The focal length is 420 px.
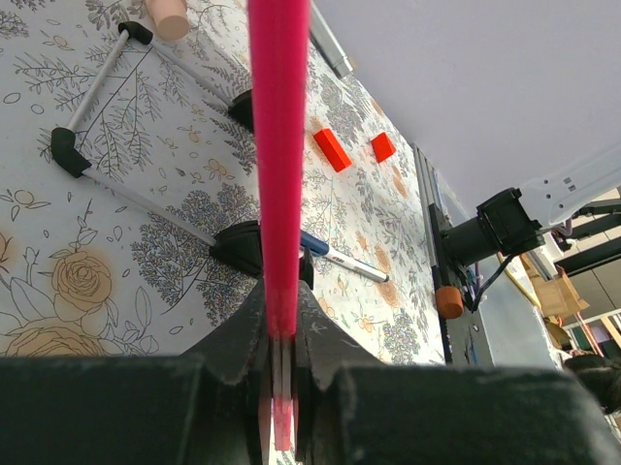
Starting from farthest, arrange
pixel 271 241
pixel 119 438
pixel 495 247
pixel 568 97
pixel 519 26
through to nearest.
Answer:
pixel 568 97
pixel 519 26
pixel 495 247
pixel 271 241
pixel 119 438

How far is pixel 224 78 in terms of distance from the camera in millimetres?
369

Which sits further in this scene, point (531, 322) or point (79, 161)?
point (531, 322)

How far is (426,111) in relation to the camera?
2.781 feet

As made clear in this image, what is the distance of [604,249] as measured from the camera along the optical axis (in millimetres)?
3567

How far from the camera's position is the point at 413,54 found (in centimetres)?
77.9

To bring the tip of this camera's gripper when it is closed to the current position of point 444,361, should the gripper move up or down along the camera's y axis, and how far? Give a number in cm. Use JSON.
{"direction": "down", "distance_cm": 11.9}

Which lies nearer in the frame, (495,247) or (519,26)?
(495,247)

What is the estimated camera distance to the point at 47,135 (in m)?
0.198

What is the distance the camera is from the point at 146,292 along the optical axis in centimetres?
20.0

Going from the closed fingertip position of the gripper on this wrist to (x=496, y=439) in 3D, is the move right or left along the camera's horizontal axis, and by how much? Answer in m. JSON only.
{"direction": "right", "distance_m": 0.024}

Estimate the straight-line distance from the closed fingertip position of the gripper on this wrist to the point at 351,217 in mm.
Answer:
305

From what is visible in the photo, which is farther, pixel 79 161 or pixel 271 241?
pixel 79 161

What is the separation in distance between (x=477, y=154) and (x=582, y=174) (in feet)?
1.397

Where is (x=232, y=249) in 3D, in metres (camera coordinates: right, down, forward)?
(-0.047, 0.010, 0.248)

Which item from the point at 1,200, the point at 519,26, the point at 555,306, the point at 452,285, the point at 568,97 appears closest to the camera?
the point at 1,200

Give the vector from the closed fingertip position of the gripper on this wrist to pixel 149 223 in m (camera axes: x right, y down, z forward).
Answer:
(-0.078, -0.025, 0.075)

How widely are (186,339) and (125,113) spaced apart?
5.63 inches

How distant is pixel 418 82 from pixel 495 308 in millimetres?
441

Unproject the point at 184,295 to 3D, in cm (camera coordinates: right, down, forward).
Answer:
(-6.7, 3.4, 21.9)

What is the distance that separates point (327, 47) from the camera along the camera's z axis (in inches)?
26.24

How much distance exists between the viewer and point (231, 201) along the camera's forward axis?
0.291 meters

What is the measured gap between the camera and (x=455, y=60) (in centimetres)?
78.3

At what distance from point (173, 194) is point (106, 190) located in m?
0.045

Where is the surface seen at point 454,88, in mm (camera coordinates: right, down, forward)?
(275, -276, 815)

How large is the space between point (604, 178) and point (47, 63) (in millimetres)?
534

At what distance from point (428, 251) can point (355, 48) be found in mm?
415
